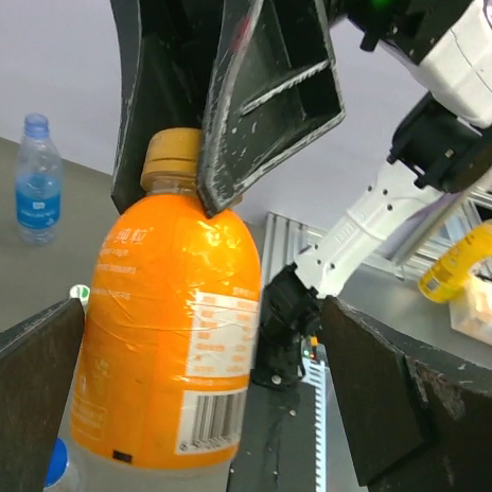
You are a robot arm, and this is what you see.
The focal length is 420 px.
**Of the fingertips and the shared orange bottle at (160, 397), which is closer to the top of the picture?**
the fingertips

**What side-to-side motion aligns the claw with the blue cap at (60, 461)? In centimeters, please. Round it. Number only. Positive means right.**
-9

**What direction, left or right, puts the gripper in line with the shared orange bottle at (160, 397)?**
left

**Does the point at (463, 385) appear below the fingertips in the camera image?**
yes

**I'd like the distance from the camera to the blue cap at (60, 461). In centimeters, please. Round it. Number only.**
27

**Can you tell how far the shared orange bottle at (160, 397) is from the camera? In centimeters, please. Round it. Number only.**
13

